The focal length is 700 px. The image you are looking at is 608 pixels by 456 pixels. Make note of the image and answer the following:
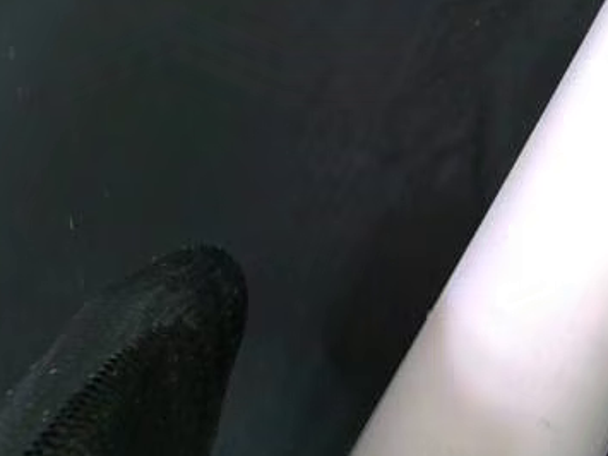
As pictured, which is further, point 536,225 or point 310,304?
point 310,304

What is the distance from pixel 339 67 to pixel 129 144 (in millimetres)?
49

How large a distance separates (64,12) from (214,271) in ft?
0.360

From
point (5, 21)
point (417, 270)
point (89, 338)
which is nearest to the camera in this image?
point (89, 338)

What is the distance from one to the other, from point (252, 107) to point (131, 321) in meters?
0.075

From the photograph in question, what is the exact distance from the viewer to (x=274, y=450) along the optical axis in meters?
0.119

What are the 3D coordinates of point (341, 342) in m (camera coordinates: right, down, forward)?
(0.007, 0.020, 0.122)

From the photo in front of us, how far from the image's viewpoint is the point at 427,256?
0.401 feet

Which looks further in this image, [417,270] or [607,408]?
[417,270]

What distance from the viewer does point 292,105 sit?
0.140 meters

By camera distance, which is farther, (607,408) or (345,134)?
(345,134)

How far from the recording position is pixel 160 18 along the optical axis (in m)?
0.161

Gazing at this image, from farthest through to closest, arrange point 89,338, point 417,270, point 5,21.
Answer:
point 5,21
point 417,270
point 89,338

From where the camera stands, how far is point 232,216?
0.453 feet

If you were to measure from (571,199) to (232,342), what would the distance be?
5.0 centimetres

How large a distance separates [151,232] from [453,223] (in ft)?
0.202

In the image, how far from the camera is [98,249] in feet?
0.492

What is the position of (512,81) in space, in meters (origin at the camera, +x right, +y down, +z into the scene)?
(0.039, -0.027, 0.124)

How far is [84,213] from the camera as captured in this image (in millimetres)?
154

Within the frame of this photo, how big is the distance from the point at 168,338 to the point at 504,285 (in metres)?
0.041

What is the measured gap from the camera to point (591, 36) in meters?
0.102

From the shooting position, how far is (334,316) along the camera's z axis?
12.4cm

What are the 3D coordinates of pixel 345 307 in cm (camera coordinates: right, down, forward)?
(0.8, 1.4, 12.4)
